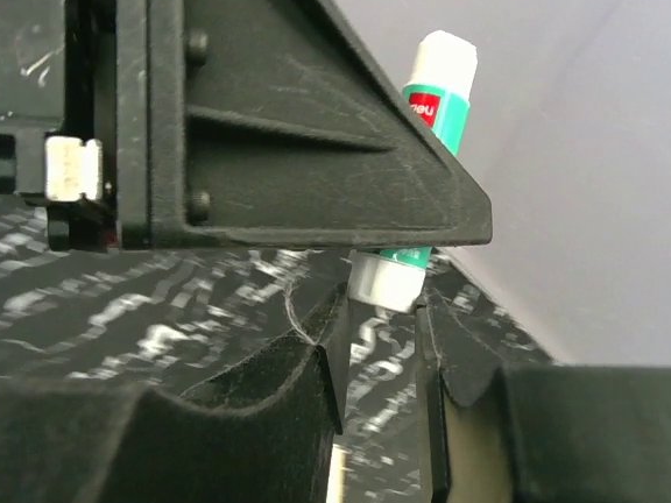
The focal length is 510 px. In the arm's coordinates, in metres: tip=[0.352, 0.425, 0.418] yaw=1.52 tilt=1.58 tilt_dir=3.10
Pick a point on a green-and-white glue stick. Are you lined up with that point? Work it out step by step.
Green-and-white glue stick: pixel (388, 269)
Spot straight below the gripper: (381, 296)
Gap right in the picture ≈ -0.004 m
Gap up in the picture ≈ -0.007 m, ignoring height (the point only appears above the landing spot because of the viewpoint)
Picture right, in the arm's axes = (cos(yaw), sin(yaw)) = (cos(1.52), sin(1.52)) = (0.051, 0.999)
Picture up, in the arm's axes = (-sin(yaw), cos(yaw)) = (-0.999, 0.051)
Move = gap right × picture right + gap up × picture up = -0.004 × (0.051, 0.999) + (-0.007) × (-0.999, 0.051) = (0.007, -0.004) m
Goal = tip + move = (0.352, 0.425) + (0.007, -0.004) = (0.359, 0.421) m
Length of the move = √(0.007² + (-0.004)²) = 0.008 m
Lined up (within 0.02 m)? 0.008 < 0.02, so yes
